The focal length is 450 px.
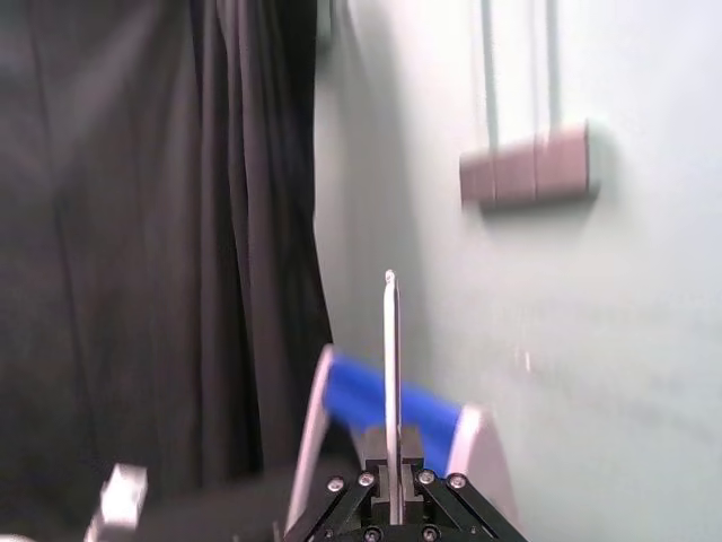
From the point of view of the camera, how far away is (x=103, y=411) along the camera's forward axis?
1183 millimetres

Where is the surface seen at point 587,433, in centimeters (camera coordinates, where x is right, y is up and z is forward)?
(35.4, -24.7, 70.4)

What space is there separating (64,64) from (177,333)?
740mm

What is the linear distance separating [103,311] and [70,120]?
1.627 ft

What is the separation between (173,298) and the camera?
45.84 inches

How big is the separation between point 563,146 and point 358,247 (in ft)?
2.321

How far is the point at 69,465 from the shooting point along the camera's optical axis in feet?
3.838

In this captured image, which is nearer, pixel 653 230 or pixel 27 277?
pixel 653 230

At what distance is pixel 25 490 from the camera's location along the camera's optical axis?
1.153 meters

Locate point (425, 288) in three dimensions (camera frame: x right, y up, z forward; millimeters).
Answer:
(140, -24, 1030)

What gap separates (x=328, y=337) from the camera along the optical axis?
3.809ft

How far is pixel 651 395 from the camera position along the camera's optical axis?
2.006 feet

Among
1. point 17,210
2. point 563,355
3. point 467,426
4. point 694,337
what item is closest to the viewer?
point 467,426

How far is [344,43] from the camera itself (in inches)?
48.36

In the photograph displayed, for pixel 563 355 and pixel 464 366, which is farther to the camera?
pixel 464 366

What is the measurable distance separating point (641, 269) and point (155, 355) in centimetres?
111.8

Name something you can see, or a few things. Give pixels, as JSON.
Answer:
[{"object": "rod", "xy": [390, 372]}]

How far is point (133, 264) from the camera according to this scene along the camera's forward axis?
1178 millimetres
